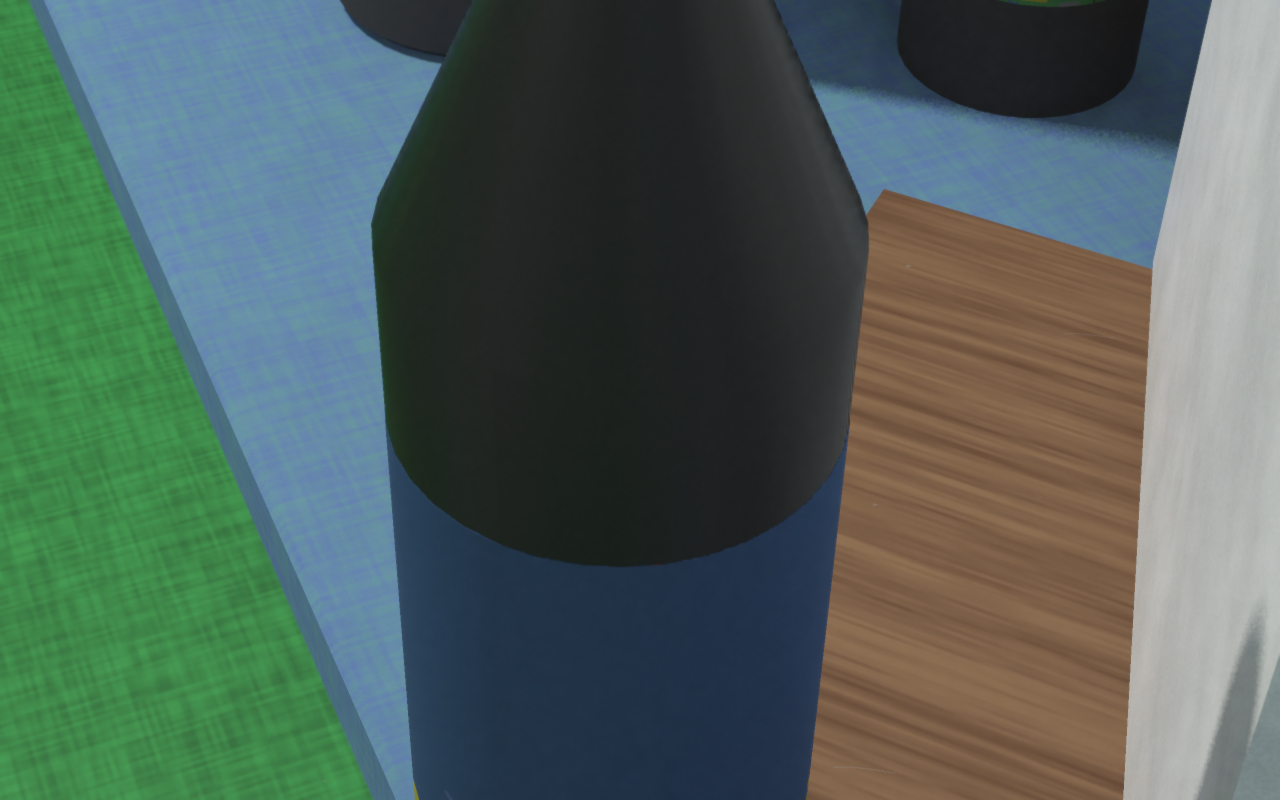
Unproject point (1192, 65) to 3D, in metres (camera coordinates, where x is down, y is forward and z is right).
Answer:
(-0.106, 0.710, 0.175)

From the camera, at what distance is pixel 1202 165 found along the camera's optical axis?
0.534 meters

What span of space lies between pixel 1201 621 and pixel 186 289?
1.047 ft

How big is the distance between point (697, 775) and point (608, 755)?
0.058 ft

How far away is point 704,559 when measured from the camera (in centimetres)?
34.1

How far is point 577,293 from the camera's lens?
310mm

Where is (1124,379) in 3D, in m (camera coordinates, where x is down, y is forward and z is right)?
(-0.005, 0.597, 0.129)

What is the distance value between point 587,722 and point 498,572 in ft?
0.112

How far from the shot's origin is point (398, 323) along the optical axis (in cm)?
33.0

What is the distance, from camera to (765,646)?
36.4cm

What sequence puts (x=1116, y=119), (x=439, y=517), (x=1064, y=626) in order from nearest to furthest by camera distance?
(x=439, y=517)
(x=1064, y=626)
(x=1116, y=119)

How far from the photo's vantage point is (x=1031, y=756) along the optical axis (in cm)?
50.3

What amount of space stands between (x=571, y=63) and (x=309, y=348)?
0.314 metres

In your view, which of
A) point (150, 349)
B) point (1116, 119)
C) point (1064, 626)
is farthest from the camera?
point (150, 349)

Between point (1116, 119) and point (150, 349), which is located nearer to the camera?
point (1116, 119)

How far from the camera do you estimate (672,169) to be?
0.998 feet

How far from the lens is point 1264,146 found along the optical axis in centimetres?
42.2

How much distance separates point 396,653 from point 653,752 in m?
0.165

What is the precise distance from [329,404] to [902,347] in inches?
6.07

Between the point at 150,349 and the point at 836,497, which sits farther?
the point at 150,349

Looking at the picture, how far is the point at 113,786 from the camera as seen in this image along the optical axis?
137.5 cm

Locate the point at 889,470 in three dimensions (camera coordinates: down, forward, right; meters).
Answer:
(0.018, 0.570, 0.064)

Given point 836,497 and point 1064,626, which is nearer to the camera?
point 836,497
